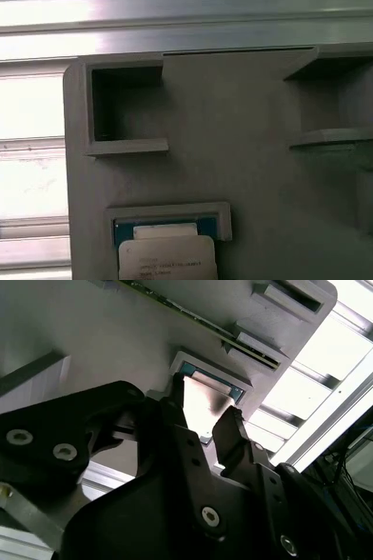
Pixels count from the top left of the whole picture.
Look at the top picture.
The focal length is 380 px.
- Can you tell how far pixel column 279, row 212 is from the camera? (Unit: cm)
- 18.7 centimetres.
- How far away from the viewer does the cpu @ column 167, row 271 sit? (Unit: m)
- 0.164 metres.
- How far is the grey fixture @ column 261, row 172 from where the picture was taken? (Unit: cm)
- 18.7 centimetres.
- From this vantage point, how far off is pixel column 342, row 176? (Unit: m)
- 0.192 metres.
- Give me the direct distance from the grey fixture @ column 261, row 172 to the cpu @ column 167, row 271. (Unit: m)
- 0.065 metres.
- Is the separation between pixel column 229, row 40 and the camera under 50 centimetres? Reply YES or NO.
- YES.
